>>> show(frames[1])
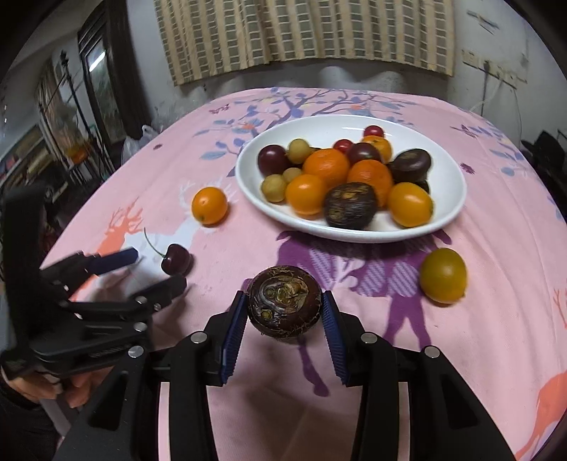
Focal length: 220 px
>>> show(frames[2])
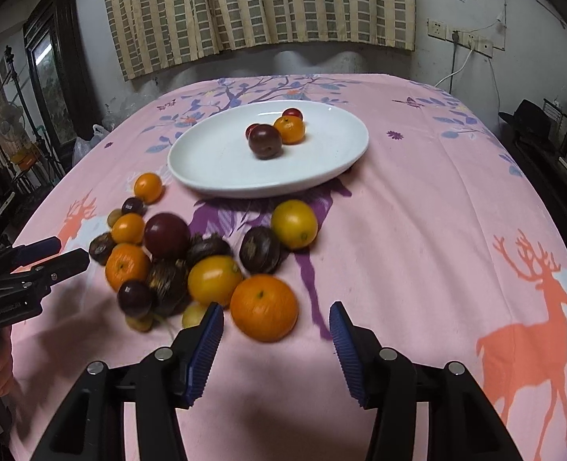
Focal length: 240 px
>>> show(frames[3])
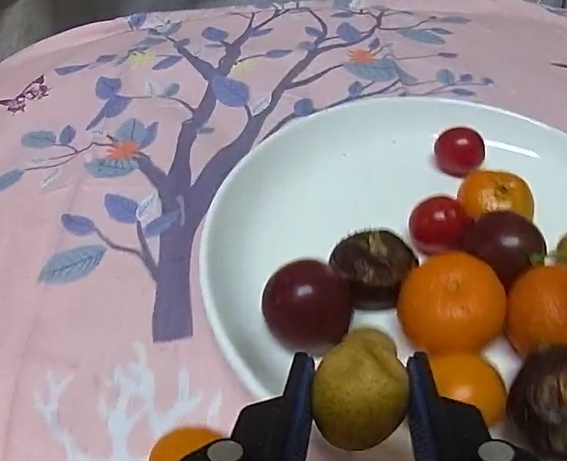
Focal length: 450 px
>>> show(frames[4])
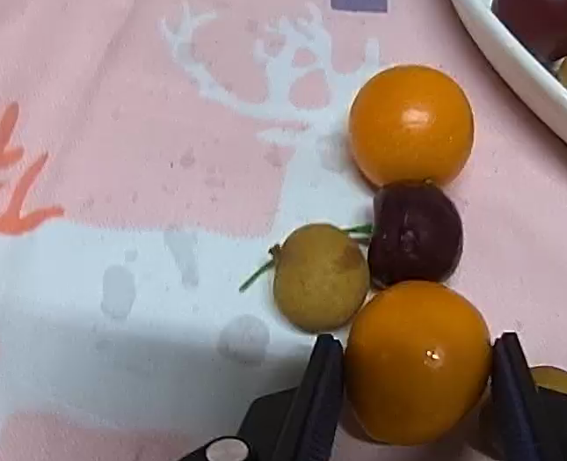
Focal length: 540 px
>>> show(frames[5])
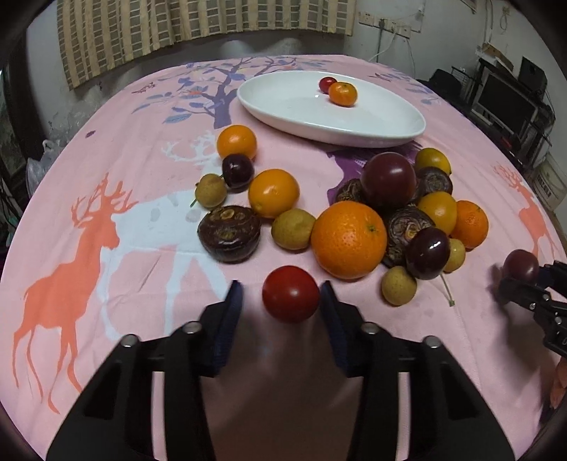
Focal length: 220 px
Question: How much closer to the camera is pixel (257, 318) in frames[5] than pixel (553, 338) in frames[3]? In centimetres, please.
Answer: 3.8 cm.

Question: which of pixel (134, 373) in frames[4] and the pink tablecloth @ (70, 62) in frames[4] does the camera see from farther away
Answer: The pink tablecloth @ (70, 62) in frames[4].

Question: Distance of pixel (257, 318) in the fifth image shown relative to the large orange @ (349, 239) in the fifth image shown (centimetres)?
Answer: Approx. 6.6 cm.

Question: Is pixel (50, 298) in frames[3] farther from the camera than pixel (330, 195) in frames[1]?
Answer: Yes.

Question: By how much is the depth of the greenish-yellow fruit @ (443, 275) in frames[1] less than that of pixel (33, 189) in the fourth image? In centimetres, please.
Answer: 3.4 cm.

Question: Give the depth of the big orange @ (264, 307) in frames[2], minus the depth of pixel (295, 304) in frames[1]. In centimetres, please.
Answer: 3.1 cm.

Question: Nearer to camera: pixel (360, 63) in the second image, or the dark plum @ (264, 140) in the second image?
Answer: The dark plum @ (264, 140) in the second image.

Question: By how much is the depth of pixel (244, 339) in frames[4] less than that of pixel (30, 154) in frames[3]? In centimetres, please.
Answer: 20.5 cm.

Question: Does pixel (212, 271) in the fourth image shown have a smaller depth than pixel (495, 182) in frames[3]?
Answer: Yes.

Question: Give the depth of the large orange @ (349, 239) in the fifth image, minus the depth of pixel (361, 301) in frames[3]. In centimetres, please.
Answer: -8.5 cm.

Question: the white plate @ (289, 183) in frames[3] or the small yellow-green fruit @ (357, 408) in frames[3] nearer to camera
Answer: The small yellow-green fruit.

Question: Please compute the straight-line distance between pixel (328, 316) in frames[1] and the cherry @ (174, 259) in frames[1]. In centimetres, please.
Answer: Approx. 13.6 cm.

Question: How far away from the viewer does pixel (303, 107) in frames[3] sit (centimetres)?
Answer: Approx. 34.7 cm.

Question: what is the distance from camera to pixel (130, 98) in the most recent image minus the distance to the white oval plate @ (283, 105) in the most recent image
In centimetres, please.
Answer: Approx. 7.4 cm.

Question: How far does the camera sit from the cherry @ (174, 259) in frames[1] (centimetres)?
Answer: Approx. 17.0 cm.

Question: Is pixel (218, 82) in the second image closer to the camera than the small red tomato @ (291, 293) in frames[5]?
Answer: No.

